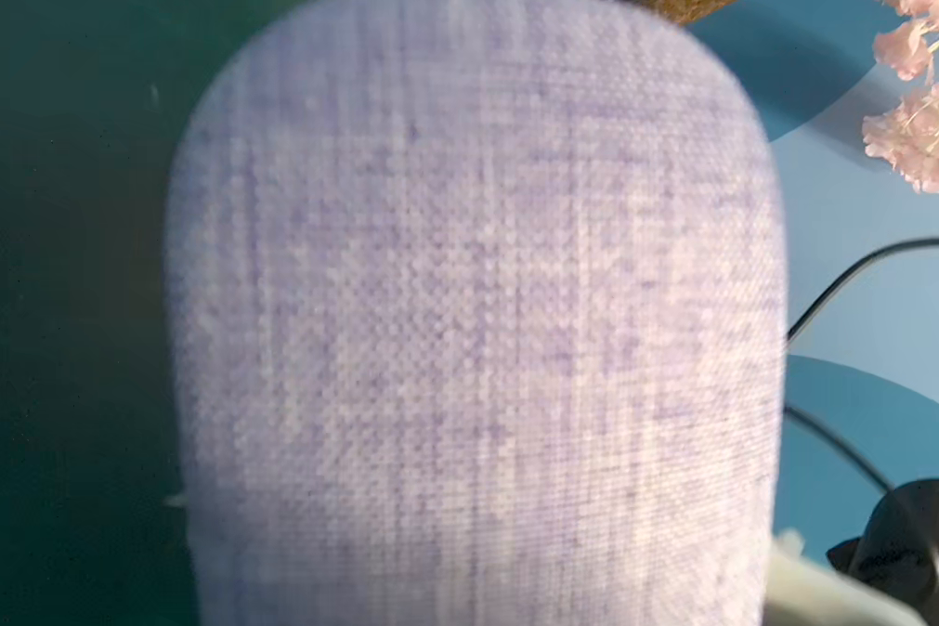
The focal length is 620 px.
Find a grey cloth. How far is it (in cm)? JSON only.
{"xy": [481, 274], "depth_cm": 5.6}
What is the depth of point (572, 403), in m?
0.059
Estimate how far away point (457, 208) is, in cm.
5.5
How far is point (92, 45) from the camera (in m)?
0.186
